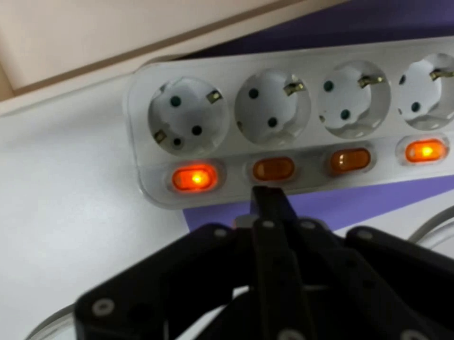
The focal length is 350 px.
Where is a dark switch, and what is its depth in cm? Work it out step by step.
Position in the image: (274, 168)
Edge pixels: (252, 171), (294, 168)
Apparent size = √((294 - 252)² + (171 - 168)²) = 42 px
Physical size ≈ 2.3 cm
Distance from the camera = focal length · physical size / apparent size = 350 · 2.3 / 42 = 19.2 cm
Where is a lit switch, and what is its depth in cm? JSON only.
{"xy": [425, 150], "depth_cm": 18.8}
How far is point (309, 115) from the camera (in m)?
0.177
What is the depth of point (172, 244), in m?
0.113
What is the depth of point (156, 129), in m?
0.178
